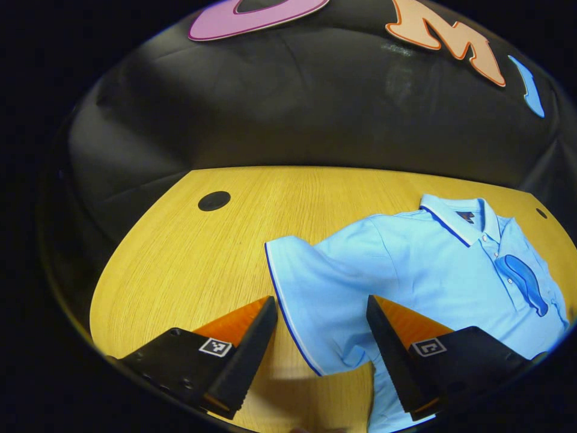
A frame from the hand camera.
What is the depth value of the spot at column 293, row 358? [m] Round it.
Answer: Around 0.11 meters
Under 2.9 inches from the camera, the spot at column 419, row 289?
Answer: Nope
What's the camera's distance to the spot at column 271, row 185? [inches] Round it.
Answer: Around 13 inches
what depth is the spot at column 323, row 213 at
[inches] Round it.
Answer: Around 10 inches
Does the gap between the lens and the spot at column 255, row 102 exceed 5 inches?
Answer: Yep
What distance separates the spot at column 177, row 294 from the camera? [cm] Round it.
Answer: Around 15 centimeters
